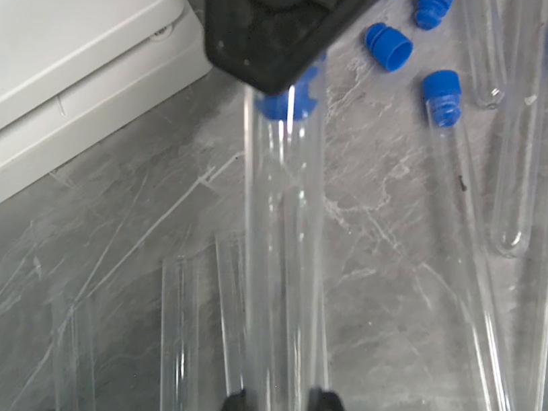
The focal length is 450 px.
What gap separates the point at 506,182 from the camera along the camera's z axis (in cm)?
18.4

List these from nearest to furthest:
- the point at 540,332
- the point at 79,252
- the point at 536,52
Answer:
the point at 540,332
the point at 536,52
the point at 79,252

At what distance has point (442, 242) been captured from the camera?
0.184m

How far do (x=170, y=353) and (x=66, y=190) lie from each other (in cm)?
9.4

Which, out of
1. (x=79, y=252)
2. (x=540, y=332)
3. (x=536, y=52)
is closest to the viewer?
(x=540, y=332)

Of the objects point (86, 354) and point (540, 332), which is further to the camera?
point (86, 354)

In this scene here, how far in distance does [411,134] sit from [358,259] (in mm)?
57

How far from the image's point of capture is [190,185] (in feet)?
0.707

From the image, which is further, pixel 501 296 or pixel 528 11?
pixel 528 11

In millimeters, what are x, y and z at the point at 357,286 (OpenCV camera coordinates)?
(34, 30, 188)

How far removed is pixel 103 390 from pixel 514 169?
19.3 cm

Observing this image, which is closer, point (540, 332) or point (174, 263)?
point (540, 332)

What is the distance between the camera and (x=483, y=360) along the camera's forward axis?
0.172m

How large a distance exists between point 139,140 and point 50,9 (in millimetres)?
67

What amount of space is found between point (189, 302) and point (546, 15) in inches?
7.98

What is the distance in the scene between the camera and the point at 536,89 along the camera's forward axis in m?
0.190

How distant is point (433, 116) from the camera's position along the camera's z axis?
19.3cm

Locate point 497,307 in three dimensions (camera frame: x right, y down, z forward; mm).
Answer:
(86, 36, 175)

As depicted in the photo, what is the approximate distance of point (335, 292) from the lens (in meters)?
0.190

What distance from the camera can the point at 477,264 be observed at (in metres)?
0.179

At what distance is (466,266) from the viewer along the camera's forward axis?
18.0 centimetres

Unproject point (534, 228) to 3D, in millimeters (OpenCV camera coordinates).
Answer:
(104, 8, 178)

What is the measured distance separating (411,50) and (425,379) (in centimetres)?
13.1
